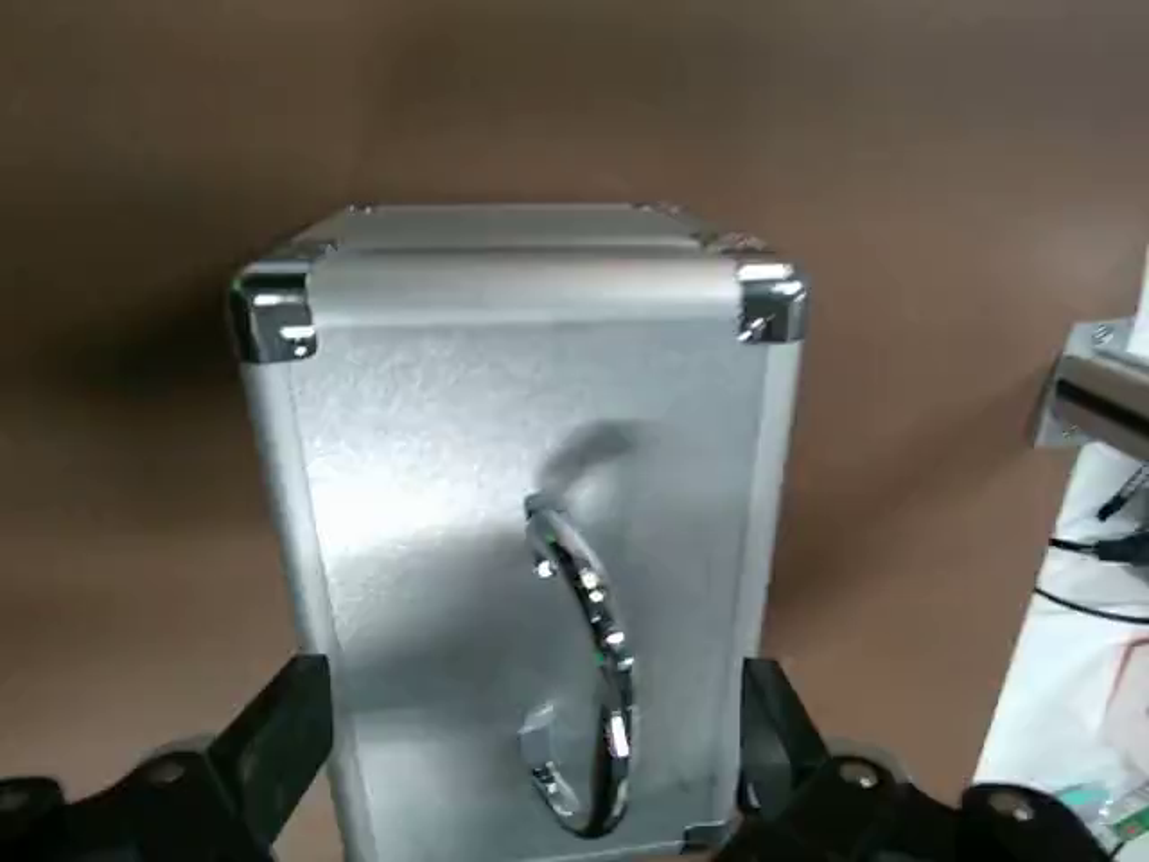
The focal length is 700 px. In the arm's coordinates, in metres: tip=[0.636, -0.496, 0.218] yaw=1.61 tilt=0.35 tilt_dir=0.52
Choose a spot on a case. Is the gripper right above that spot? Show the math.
Case: at (469, 539)
Going straight down, the gripper lands at: (519, 527)
Error right in the picture ≈ -0.015 m
Error up in the picture ≈ -0.003 m
Picture right, in the arm's axes = (cos(yaw), sin(yaw)) = (cos(1.61), sin(1.61)) = (-0.039, 0.999)
Picture up, in the arm's axes = (-sin(yaw), cos(yaw)) = (-0.999, -0.039)
Move = error right × picture right + error up × picture up = -0.015 × (-0.039, 0.999) + (-0.003) × (-0.999, -0.039) = (0.004, -0.015) m
New position = tip + move = (0.636, -0.496) + (0.004, -0.015) = (0.640, -0.511) m
Distance to move = √(0.004² + (-0.015)²) = 0.016 m
Lined up (within 0.02 m)? 0.016 < 0.02, so yes
